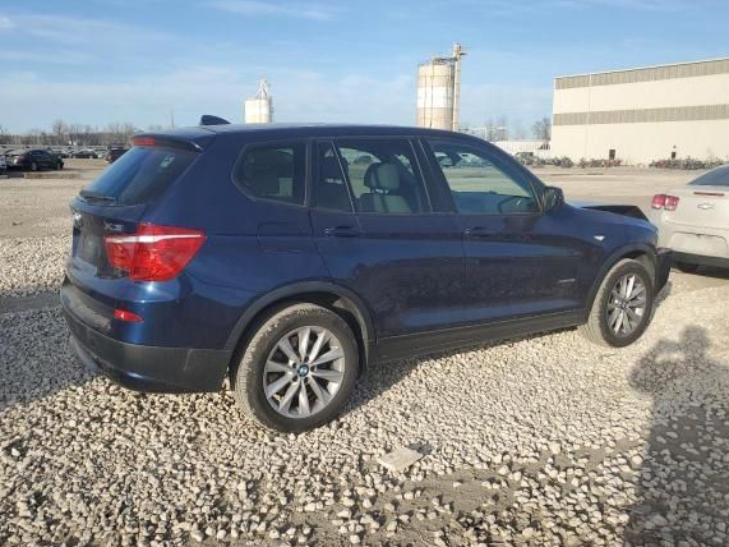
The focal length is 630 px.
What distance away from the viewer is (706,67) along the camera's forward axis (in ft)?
207

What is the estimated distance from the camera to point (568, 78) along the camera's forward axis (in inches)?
3012

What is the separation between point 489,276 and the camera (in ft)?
14.4

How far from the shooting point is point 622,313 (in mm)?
5366

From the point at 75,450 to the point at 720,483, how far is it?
11.3ft

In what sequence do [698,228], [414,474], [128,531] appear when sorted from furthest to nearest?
[698,228] → [414,474] → [128,531]

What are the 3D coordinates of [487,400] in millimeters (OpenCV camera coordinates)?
(826, 856, 4217)

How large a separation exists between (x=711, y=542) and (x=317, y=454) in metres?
1.94

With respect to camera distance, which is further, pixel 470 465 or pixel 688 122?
pixel 688 122

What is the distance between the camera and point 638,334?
5.54 metres

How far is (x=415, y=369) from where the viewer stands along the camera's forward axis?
4769 millimetres

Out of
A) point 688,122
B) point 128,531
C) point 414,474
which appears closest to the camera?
point 128,531

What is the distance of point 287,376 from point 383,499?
0.94 metres

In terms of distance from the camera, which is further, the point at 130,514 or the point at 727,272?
the point at 727,272

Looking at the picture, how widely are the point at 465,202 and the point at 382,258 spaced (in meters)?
0.90

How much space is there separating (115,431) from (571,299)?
344cm

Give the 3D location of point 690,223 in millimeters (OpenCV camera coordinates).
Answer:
(3852, -597, 7442)

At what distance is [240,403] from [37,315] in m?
3.42

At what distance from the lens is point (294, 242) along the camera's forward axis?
354 centimetres

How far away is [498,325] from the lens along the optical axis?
4523mm

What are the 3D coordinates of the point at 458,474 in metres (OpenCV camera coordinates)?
(0.50, 1.06, 3.30)

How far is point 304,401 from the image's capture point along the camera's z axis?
3703 millimetres

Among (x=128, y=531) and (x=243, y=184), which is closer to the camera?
(x=128, y=531)
